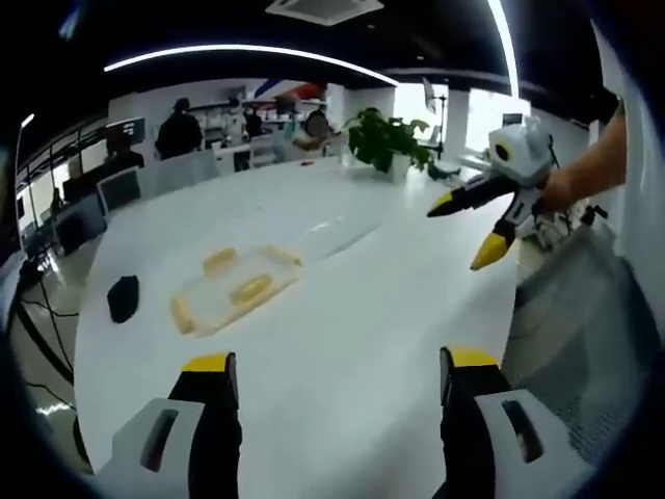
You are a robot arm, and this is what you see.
Prompt: Farther one, the spot at pixel x=258, y=202 or the spot at pixel x=213, y=88? Answer in JSON.
Response: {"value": "spot at pixel x=213, y=88"}

Prompt: Who's closer to the camera, the spot at pixel x=260, y=250 or the spot at pixel x=497, y=140? Answer in JSON.
Response: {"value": "spot at pixel x=497, y=140"}

Prompt: How far is the spot at pixel x=173, y=361 from where the picture was taken (centimetres)? Answer in JSON.
Response: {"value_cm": 17.2}

Prompt: Compute the depth of the spot at pixel x=246, y=357 in camera coordinates. [centimetres] Answer in JSON.
Response: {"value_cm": 19.7}

Prompt: How far is the spot at pixel x=295, y=84 from me, looking through this camera (centimetres)? Answer in JSON.
Response: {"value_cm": 431.2}

Prompt: The spot at pixel x=260, y=250 from the spot at pixel x=173, y=361, distance (centimetres)? Answer in JSON.
Response: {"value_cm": 23.9}

